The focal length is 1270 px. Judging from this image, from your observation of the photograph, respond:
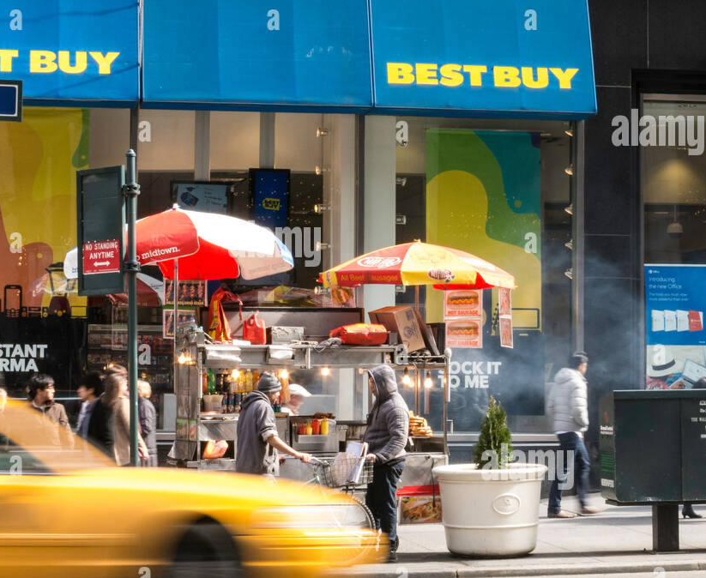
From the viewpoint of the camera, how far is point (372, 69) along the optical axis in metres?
16.1

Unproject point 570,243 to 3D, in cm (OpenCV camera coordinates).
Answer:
(295, -62, 1743)

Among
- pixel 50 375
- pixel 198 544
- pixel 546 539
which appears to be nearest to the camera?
pixel 198 544

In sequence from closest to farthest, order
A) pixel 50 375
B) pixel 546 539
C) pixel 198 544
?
pixel 198 544 → pixel 546 539 → pixel 50 375

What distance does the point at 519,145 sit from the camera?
57.4 feet

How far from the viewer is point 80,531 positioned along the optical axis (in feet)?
26.6

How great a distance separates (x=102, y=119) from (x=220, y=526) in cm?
921

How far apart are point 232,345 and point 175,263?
1.02 metres

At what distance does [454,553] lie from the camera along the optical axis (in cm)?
1202

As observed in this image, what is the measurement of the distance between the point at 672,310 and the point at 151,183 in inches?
287

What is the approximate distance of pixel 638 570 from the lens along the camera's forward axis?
11.5 m

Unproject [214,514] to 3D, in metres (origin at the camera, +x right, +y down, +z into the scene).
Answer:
(-0.91, 1.49, 8.30)

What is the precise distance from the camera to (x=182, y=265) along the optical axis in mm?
13653

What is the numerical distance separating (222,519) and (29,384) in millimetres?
7701

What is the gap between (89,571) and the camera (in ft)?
26.6

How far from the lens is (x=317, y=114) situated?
16.9 metres

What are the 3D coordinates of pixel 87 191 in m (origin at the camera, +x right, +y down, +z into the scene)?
(-2.45, -0.90, 11.55)

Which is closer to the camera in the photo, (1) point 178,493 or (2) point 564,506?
(1) point 178,493

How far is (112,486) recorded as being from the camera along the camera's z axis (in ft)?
27.0

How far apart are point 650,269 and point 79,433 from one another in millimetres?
8562

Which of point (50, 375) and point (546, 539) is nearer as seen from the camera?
point (546, 539)

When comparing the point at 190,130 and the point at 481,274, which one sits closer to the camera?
the point at 481,274

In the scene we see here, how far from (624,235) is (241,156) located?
531 centimetres
